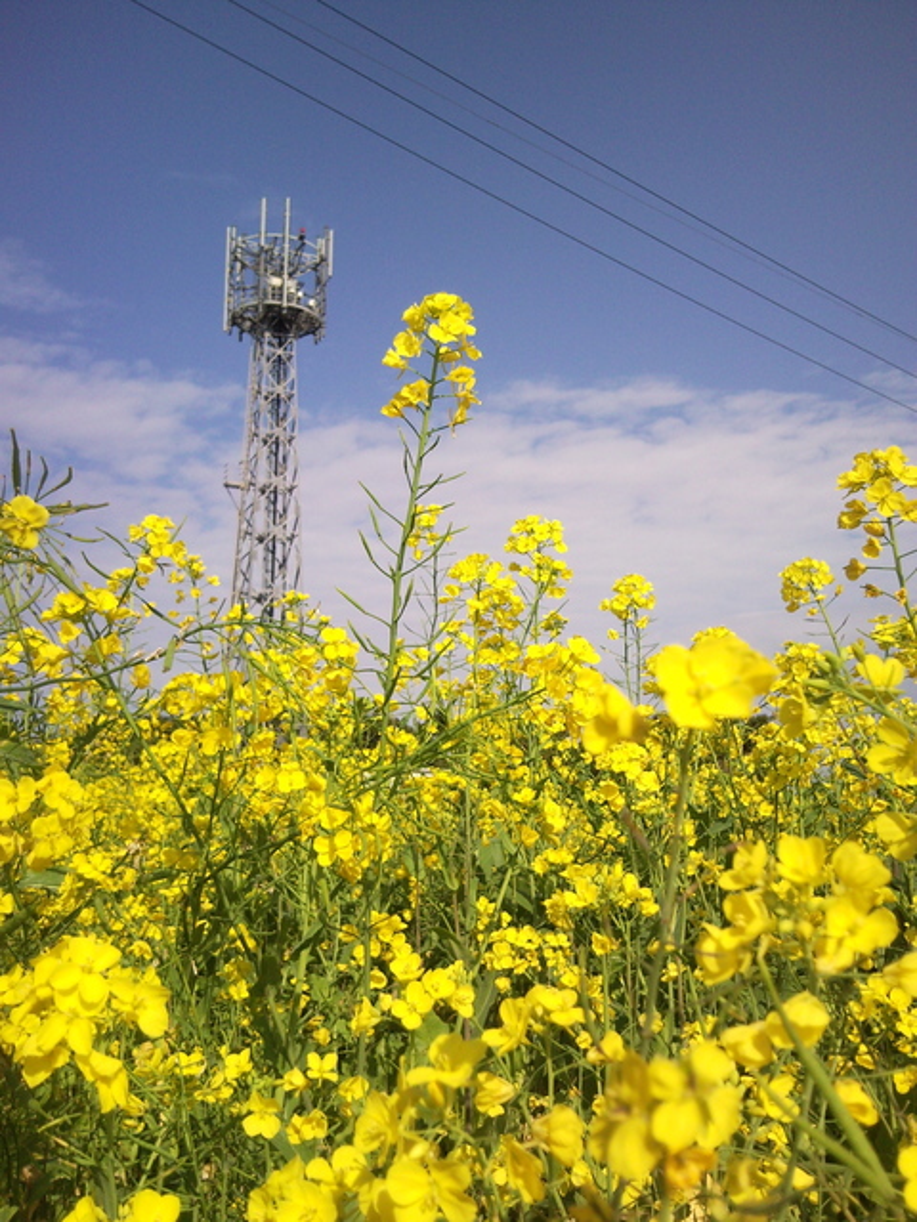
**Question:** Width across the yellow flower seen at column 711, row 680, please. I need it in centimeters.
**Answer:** Best guess: 2.3 cm.

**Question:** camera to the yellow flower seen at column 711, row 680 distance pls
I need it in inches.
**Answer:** It's about 8.0 in away.

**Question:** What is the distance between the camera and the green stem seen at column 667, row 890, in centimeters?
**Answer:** About 18.9 cm from the camera.

